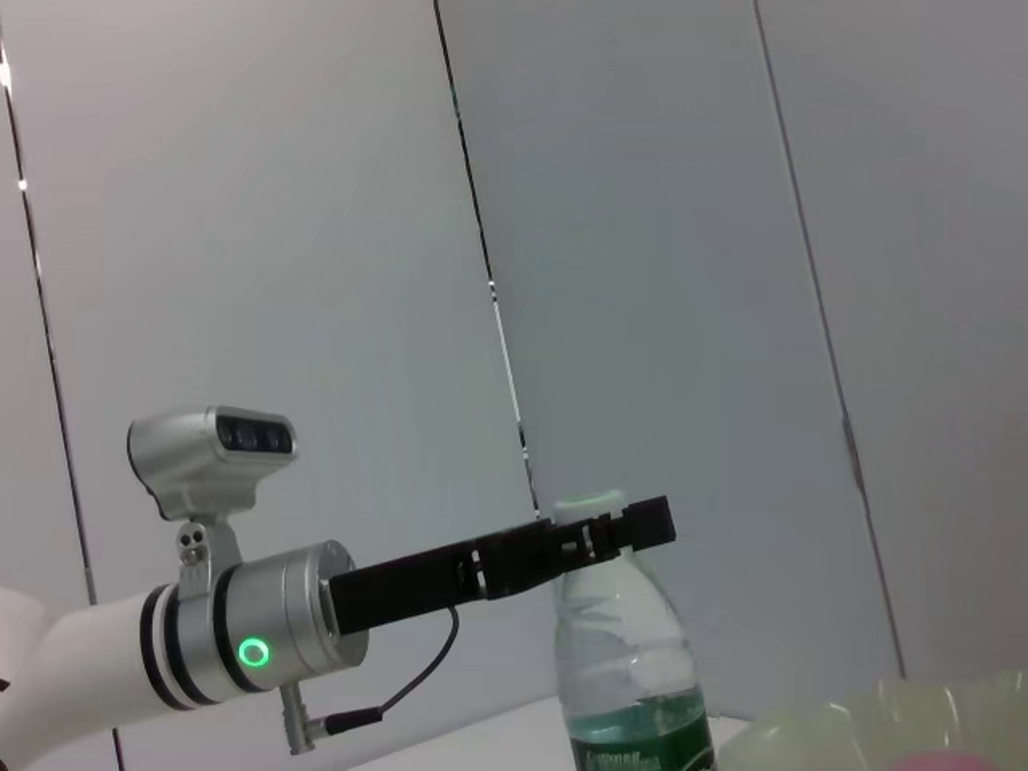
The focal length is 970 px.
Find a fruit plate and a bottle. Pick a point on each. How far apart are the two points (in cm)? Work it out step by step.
Fruit plate: pixel (872, 731), depth ≈ 54.9 cm
Bottle: pixel (627, 667), depth ≈ 41.1 cm
Difference across the image ≈ 16.9 cm
Depth difference = 54.9 − 41.1 = 13.8 cm
Distance = √(difference across the image² + depth difference²) = √(16.9² + 13.8²) = 21.8 cm
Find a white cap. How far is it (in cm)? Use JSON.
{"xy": [604, 506], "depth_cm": 42.8}
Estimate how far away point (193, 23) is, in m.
0.876
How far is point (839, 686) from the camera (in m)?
0.659
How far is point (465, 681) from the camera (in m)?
0.898
